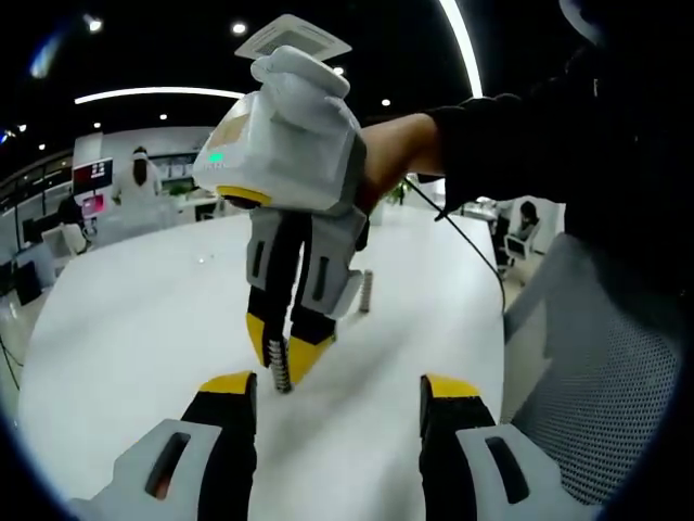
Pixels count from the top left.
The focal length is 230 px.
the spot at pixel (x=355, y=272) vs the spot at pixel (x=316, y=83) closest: the spot at pixel (x=316, y=83)
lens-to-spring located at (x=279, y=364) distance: 16.0 centimetres
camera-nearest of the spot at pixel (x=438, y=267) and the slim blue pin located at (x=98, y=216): slim blue pin not visible
